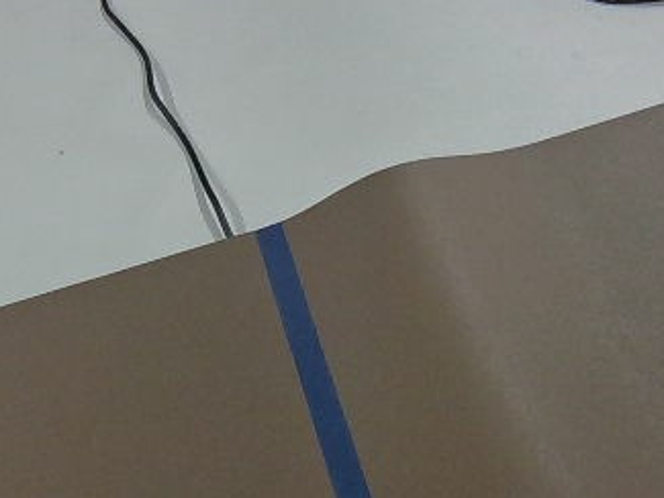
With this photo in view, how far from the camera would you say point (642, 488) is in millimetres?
274

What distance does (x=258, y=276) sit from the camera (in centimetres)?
33.3

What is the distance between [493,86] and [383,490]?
0.288 meters

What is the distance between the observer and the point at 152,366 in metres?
0.318

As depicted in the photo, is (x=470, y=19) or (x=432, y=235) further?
(x=470, y=19)

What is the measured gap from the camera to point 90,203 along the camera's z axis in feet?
1.643

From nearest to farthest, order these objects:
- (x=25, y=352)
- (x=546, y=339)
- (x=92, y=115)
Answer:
1. (x=546, y=339)
2. (x=25, y=352)
3. (x=92, y=115)

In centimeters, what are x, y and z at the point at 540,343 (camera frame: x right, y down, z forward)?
(6.7, 3.1, 30.4)

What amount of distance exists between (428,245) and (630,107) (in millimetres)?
216

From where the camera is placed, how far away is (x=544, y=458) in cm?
28.2

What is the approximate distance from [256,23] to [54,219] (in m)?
0.168

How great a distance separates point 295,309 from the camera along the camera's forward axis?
32.2 cm

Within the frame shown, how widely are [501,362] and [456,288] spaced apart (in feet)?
0.100

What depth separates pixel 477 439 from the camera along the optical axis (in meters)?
0.288

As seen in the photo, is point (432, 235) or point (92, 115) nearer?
point (432, 235)

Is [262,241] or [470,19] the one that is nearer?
[262,241]

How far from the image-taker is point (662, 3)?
53.1cm

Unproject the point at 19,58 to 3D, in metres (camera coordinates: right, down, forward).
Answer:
(-0.186, -0.113, 0.571)

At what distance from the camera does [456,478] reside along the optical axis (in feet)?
0.924

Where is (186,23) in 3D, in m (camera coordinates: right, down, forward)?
(-0.086, -0.134, 0.570)

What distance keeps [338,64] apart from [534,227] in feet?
0.776

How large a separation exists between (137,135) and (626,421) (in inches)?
12.93

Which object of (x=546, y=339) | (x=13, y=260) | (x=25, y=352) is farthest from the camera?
(x=13, y=260)
